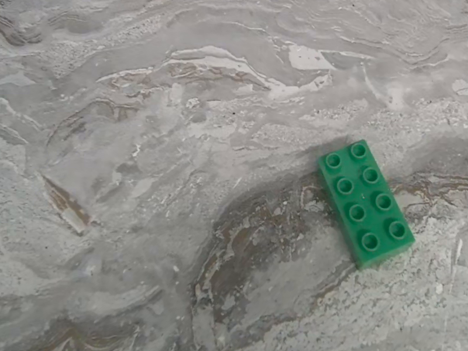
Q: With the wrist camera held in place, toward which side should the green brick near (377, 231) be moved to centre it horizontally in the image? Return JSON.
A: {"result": "left"}
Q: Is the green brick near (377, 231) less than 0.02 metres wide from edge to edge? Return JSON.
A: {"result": false}
